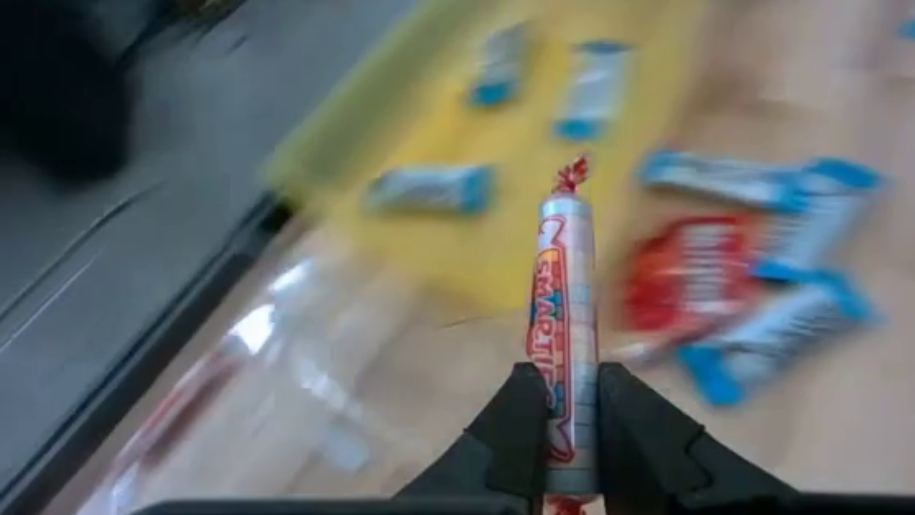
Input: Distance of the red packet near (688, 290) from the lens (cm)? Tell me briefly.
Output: The distance from the camera to the red packet near (688, 290) is 29.2 cm.
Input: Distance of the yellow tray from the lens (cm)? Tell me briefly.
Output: The distance from the camera to the yellow tray is 42.5 cm.
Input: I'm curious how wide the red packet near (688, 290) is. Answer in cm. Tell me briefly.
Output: To fit around the red packet near (688, 290), the fingers should spread 6.5 cm.
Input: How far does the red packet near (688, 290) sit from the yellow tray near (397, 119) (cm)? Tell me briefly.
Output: The yellow tray near (397, 119) and the red packet near (688, 290) are 26.9 cm apart.
